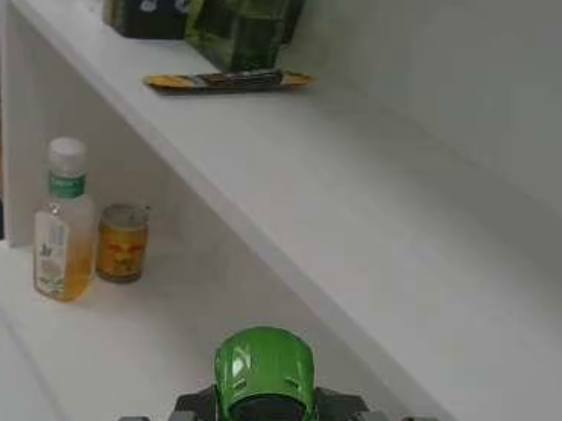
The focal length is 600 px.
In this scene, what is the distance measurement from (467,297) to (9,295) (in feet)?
1.640

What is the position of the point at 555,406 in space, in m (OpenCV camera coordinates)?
(0.129, 0.093, 0.281)

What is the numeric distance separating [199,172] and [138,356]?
311mm

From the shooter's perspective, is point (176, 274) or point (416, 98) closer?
point (416, 98)

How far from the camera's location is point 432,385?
0.880 feet

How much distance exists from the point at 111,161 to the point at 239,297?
226mm

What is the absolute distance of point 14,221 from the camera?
0.690m

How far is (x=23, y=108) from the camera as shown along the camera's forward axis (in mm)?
621

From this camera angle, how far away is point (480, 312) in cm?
32.9

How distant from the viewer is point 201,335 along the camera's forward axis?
2.167 ft

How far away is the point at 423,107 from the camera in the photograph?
1.842 feet

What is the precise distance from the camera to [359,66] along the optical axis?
0.611 metres

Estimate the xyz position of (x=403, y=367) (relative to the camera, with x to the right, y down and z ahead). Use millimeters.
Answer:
(56, 72, 273)

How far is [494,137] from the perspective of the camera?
51.3 cm

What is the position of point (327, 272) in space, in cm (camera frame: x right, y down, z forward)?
(2.5, 3.4, 32.2)

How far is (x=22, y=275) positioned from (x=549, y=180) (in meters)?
0.551

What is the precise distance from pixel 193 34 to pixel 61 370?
1.127 feet

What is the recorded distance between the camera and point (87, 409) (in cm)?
53.1

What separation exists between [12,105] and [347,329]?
1.595ft
